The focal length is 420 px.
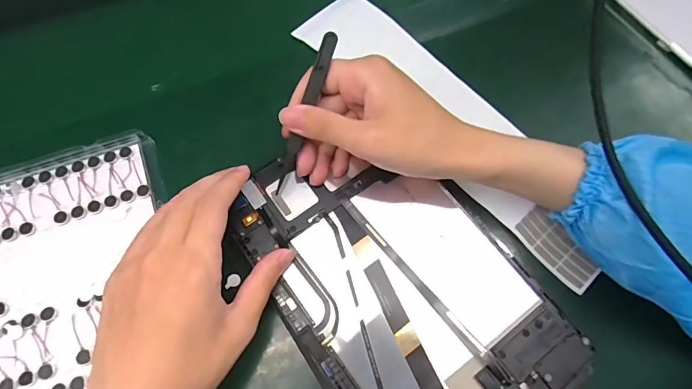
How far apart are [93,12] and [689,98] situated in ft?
2.533

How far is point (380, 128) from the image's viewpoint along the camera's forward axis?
0.257 meters

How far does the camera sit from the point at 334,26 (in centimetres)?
38.7

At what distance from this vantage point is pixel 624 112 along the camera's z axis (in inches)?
16.23

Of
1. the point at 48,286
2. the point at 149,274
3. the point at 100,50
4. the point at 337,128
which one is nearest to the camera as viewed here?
the point at 149,274

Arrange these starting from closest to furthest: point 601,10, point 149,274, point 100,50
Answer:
point 149,274 < point 601,10 < point 100,50

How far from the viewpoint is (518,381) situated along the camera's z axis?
0.853 feet

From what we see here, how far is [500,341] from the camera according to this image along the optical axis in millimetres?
269

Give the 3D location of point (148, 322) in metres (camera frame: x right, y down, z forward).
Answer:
(-0.101, 0.066, 0.213)

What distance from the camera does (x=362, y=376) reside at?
26.2 centimetres

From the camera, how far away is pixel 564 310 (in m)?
0.294

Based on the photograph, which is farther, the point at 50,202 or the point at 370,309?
the point at 50,202

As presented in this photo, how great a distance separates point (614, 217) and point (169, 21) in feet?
2.308

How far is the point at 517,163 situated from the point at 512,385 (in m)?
0.138

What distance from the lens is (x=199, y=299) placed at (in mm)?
219

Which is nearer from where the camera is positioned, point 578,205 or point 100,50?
point 578,205

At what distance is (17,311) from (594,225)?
38.2cm

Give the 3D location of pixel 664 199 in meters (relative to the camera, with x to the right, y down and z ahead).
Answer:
(0.188, 0.003, 0.246)

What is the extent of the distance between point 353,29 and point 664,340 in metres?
0.343

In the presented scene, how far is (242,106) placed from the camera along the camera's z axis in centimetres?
33.7

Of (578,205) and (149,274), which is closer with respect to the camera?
(149,274)

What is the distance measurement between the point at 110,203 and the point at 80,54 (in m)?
0.480

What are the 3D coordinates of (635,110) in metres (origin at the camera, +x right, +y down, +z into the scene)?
(0.278, -0.080, 0.399)
